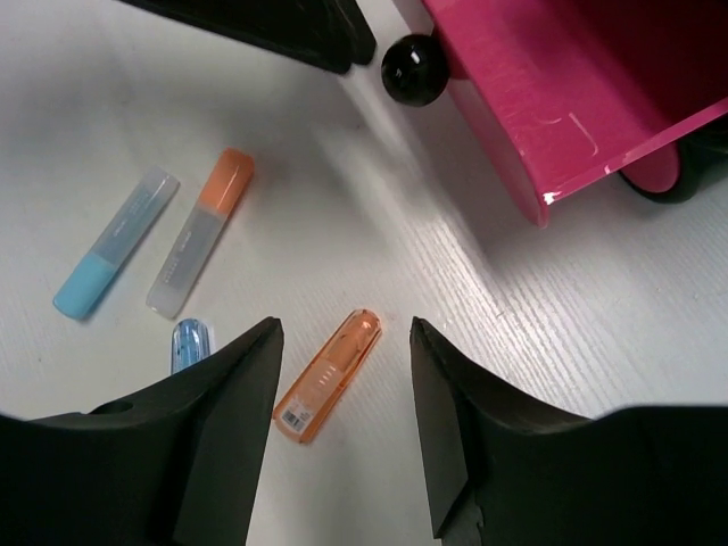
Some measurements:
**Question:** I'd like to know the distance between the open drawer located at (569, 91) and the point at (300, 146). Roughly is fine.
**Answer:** approx. 17 cm

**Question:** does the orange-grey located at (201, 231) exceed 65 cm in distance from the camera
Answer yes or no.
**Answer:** no

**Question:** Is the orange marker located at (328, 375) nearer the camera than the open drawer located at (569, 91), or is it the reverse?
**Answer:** the open drawer

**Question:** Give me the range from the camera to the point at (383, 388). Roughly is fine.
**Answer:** approx. 26 cm

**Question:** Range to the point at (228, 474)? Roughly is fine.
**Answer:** approx. 9 cm

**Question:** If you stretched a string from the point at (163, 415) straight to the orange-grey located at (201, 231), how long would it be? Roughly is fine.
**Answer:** approx. 24 cm

